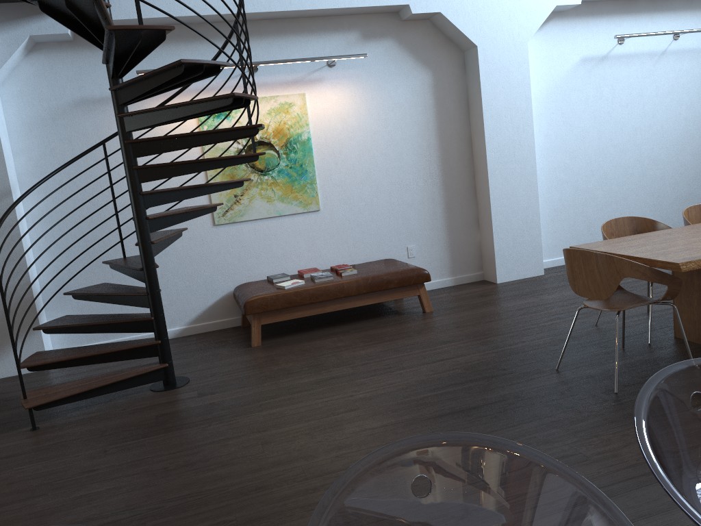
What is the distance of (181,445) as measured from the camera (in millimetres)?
3572

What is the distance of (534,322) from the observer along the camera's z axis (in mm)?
5136

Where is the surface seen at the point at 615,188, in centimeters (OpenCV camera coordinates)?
(322, -91, 739)

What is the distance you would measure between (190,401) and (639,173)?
6.02m

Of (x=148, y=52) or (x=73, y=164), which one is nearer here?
(x=148, y=52)

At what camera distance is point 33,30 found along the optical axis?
5169mm

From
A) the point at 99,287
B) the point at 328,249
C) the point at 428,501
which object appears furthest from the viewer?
the point at 328,249

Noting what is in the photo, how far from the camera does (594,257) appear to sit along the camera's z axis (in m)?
3.57

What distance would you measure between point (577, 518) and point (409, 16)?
6.00m

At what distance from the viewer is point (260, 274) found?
6.28m

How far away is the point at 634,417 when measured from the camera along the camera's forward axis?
1141 millimetres

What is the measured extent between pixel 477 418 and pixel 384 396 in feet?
2.29

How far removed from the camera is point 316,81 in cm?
620

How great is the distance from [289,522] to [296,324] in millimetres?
3418

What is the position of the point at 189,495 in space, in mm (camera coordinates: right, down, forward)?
(-794, 1144, 2989)

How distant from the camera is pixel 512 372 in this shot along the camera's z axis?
408 centimetres

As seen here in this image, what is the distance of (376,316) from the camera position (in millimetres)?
5980

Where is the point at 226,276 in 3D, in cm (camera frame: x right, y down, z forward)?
(-127, 14, 618)

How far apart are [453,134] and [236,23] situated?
9.39ft

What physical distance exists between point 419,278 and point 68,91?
3676mm

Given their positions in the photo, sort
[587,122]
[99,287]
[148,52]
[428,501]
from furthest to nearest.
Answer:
[587,122], [99,287], [148,52], [428,501]

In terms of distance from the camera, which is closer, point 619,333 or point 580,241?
point 619,333

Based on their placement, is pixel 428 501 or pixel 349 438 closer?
pixel 428 501
